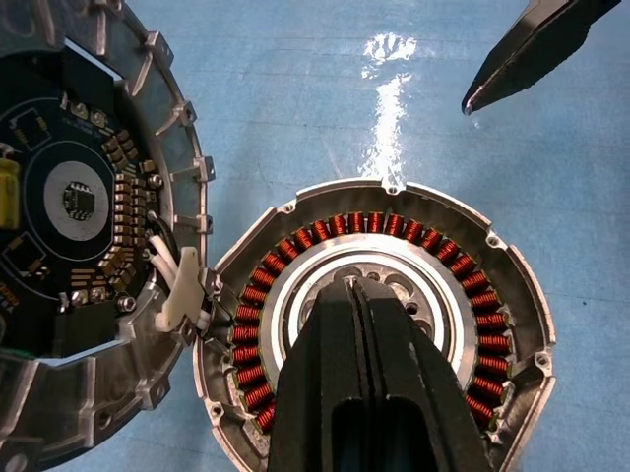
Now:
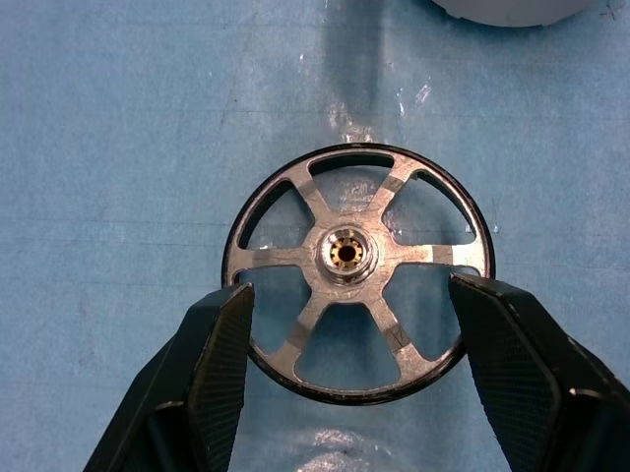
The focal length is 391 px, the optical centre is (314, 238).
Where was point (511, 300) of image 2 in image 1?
on the gripper
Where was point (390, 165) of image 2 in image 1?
moved
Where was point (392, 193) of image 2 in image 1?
moved
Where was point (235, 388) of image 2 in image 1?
on the gripper
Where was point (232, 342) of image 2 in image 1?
on the gripper
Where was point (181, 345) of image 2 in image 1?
on the gripper
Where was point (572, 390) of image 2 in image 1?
on the gripper
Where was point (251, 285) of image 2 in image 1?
on the gripper
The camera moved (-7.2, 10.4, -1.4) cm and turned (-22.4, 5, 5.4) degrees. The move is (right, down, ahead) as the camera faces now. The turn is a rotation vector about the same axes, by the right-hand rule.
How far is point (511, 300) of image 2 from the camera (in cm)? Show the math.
Same point in image 1: it moves with the camera, so can't triangulate
Depth by eye: about 7.9 cm
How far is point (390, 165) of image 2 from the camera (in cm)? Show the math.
Same point in image 1: it moved, so can't triangulate
Depth by eye: about 13.4 cm
